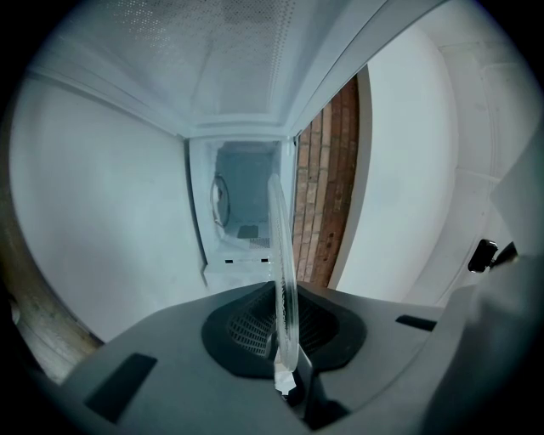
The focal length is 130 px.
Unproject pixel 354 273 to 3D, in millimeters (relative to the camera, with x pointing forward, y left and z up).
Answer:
(770, -556, -400)

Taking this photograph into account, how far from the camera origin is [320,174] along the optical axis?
647 mm

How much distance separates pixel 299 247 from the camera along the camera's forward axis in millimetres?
777

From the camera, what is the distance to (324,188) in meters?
0.675

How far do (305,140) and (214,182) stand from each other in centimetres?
48.0

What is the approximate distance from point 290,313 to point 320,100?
23.6 cm

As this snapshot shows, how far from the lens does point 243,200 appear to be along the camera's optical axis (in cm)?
54.5

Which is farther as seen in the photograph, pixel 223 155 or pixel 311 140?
pixel 311 140

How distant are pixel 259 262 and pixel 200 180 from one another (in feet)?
0.898

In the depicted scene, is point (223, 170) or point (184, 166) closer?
point (184, 166)

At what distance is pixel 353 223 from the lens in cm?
63.8

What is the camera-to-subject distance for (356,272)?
2.525ft

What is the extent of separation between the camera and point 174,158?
0.767 ft

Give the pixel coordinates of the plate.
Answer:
(280, 256)

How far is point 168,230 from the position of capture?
23.2 centimetres

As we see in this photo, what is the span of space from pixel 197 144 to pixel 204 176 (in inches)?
3.24

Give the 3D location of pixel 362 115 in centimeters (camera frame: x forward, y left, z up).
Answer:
(50.5, -46.8, 53.8)

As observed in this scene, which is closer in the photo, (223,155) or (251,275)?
(251,275)
